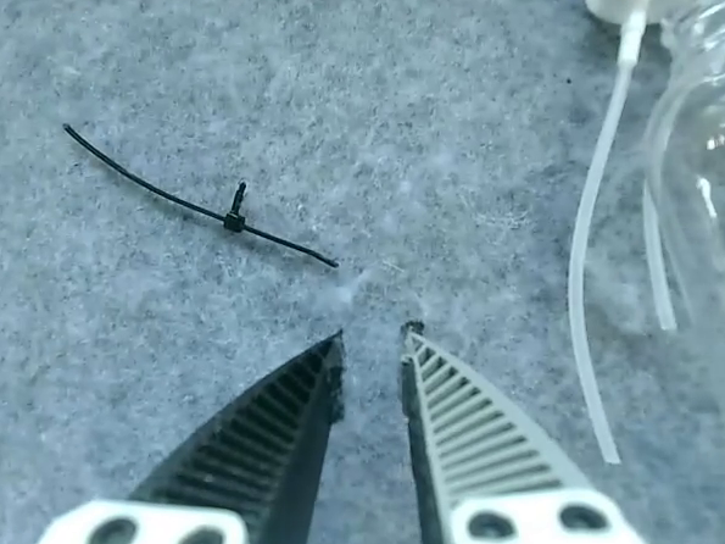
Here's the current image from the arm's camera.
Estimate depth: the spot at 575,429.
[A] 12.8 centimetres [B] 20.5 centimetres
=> A
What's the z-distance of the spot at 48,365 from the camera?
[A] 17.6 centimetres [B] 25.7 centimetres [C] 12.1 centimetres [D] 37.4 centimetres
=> A
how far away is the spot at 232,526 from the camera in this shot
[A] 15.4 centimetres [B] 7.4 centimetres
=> B
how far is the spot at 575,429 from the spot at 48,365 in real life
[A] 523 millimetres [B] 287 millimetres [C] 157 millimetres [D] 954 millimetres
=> C
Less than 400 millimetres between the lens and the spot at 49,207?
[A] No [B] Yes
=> B
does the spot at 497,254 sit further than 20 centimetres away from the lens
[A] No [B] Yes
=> A
